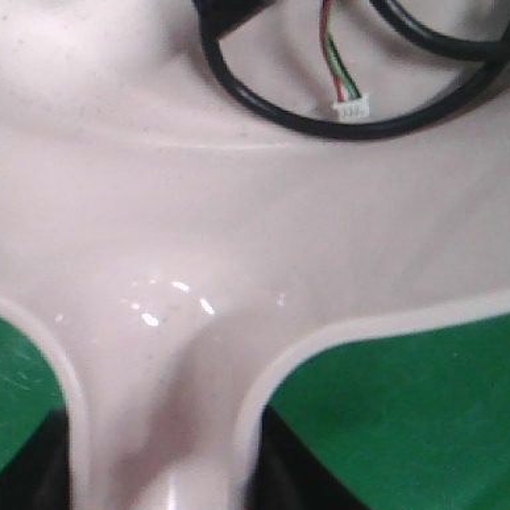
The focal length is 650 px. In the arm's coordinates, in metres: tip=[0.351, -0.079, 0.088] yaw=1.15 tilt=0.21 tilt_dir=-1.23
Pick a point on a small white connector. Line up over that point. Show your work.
Small white connector: pixel (352, 111)
Spot straight below the gripper: (164, 448)
Gap right in the picture ≈ 0.033 m
Gap up in the picture ≈ 0.050 m
Picture right, in the arm's axes = (cos(yaw), sin(yaw)) = (cos(1.15), sin(1.15)) = (0.408, 0.913)
Picture up, in the arm's axes = (-sin(yaw), cos(yaw)) = (-0.913, 0.408)
Move = gap right × picture right + gap up × picture up = 0.033 × (0.408, 0.913) + 0.050 × (-0.913, 0.408) = (-0.032, 0.051) m
New position = tip + move = (0.351, -0.079) + (-0.032, 0.051) = (0.319, -0.028) m
Distance to move = √((-0.032)² + 0.051²) = 0.060 m
Lined up before the move (within 0.02 m)? 0.060 ≥ 0.02, so no
